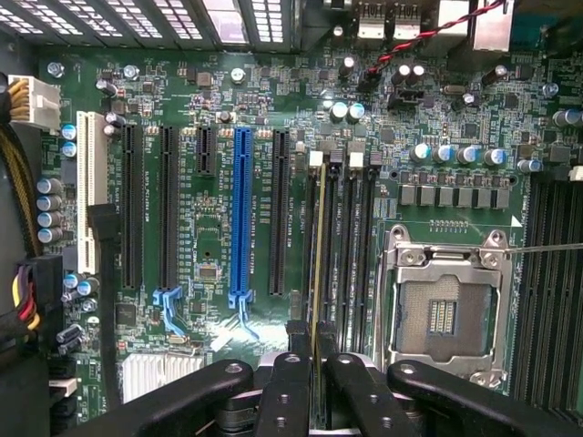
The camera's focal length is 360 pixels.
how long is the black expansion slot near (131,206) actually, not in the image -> ~0.089 metres
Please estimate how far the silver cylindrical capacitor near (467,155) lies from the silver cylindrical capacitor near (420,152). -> ~0.025 metres
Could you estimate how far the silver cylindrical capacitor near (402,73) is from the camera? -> ~0.184 metres
